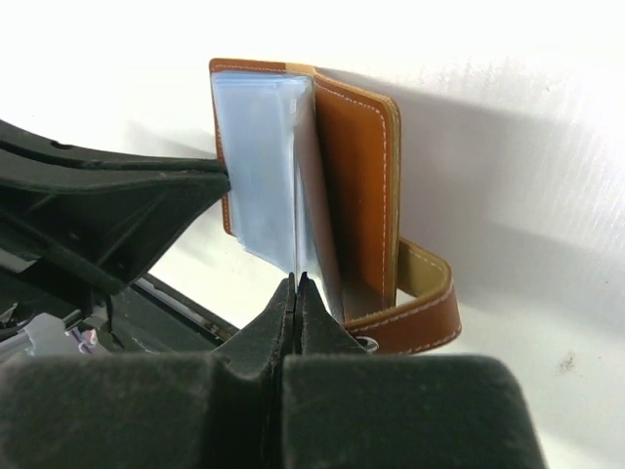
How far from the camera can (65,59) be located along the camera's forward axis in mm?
299

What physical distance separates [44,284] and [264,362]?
0.152m

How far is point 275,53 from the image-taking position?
184 mm

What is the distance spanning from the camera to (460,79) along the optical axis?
0.141m

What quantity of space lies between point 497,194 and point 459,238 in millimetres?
24

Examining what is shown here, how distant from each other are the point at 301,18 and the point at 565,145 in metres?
0.120

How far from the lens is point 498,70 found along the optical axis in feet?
0.435

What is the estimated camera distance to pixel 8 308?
172 mm

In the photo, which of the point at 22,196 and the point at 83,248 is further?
the point at 83,248

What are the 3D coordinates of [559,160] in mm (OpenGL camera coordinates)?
(84, 26, -131)

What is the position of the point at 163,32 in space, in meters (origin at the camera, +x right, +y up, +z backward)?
(-0.090, 0.121, -0.224)

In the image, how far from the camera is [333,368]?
3.3 centimetres

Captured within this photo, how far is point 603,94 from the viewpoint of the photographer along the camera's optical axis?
4.66 inches

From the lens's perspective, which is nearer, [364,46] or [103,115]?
[364,46]

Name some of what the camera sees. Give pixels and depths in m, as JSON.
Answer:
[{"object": "raised cover", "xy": [356, 176], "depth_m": 0.148}]

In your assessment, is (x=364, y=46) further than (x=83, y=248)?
No

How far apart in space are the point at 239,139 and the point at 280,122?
0.117 ft

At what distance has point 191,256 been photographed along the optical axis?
0.287m
